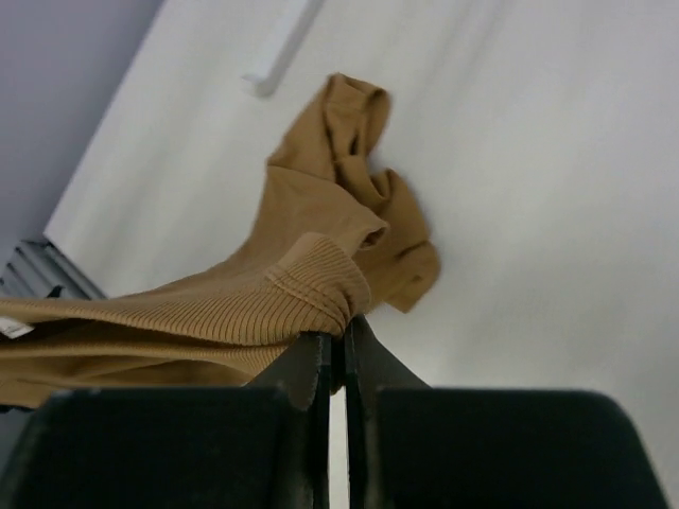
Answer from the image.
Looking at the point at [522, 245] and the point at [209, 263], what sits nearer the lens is the point at [522, 245].
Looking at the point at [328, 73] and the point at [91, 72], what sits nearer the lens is the point at [328, 73].
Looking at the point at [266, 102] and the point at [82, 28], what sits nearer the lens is the point at [266, 102].
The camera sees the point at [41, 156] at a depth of 64 centimetres.
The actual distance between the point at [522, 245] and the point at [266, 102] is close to 33 centimetres.
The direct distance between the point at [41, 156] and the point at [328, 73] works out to 49 centimetres.
